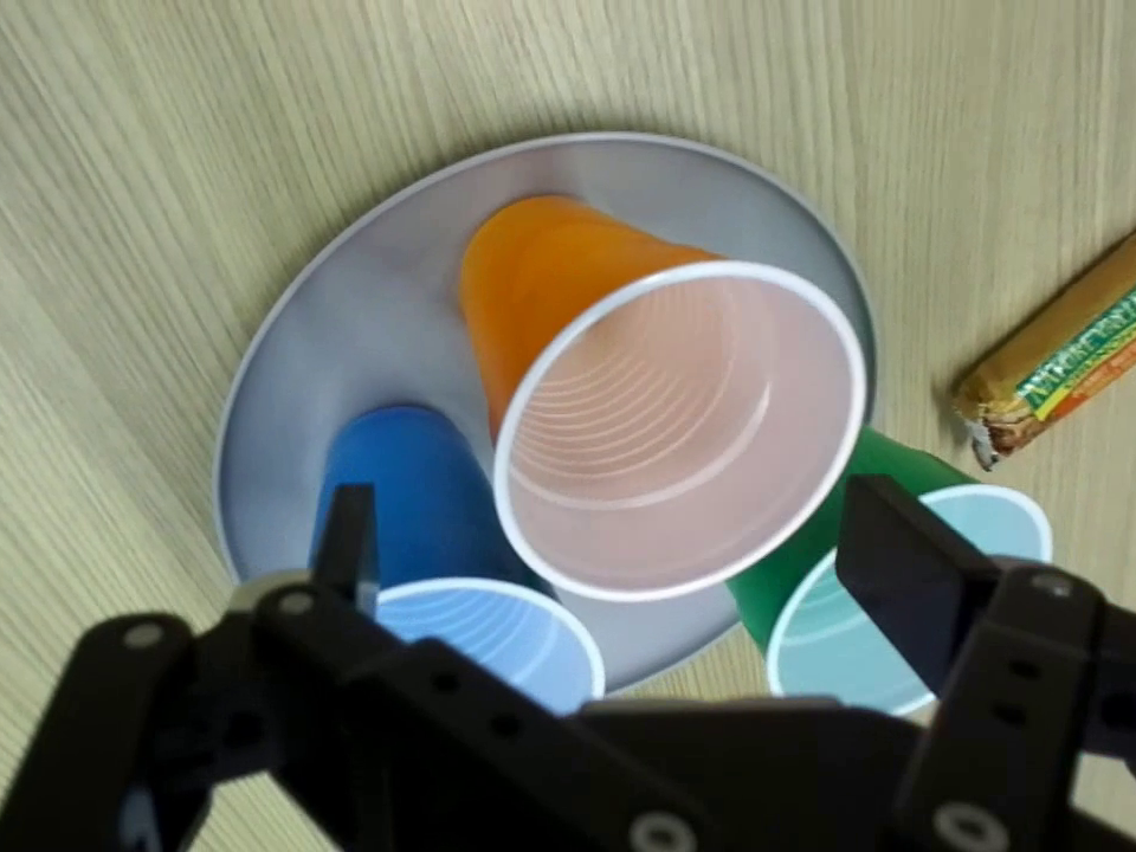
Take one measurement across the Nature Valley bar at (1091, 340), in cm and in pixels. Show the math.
True size ≈ 4.4 cm
Edge pixels: (1055, 294), (1120, 378)
Apparent size = √((1120 − 1055)² + (378 − 294)²) = 106 px
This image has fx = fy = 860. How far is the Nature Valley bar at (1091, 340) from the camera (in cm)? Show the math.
Distance = focal length × true size ÷ apparent size = 860 × 4.4 ÷ 106 = 35.7 cm
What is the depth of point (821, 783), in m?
0.083
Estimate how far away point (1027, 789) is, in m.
0.073
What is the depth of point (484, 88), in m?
0.273
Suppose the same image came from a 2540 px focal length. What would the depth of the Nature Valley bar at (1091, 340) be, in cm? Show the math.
Distance = focal length × true size ÷ apparent size = 2540 × 4.4 ÷ 106 = 105.4 cm
